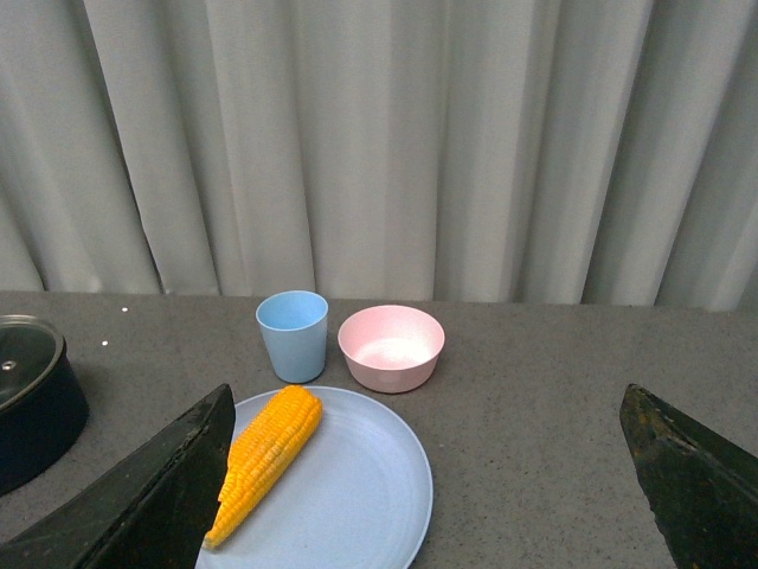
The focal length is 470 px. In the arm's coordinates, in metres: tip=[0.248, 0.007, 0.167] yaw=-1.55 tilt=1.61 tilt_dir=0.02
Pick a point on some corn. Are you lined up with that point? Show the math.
Corn: at (262, 453)
Spot straight below the gripper: below the image
Error right in the image: about -0.110 m
Error up in the image: about 0.198 m
Image right, in the arm's axes = (cos(yaw), sin(yaw)) = (cos(-1.55), sin(-1.55)) = (0.021, -1.000)
Image up, in the arm's axes = (-sin(yaw), cos(yaw)) = (1.000, 0.021)
Move = error right * image right + error up * image up = -0.110 * (0.021, -1.000) + 0.198 * (1.000, 0.021) = (0.196, 0.114) m
New position = tip + move = (0.248, 0.007) + (0.196, 0.114) = (0.444, 0.121) m
Distance to move = sqrt(0.196^2 + 0.114^2) = 0.227 m
Lined up (within 0.02 m)? 0.227 >= 0.02, so no
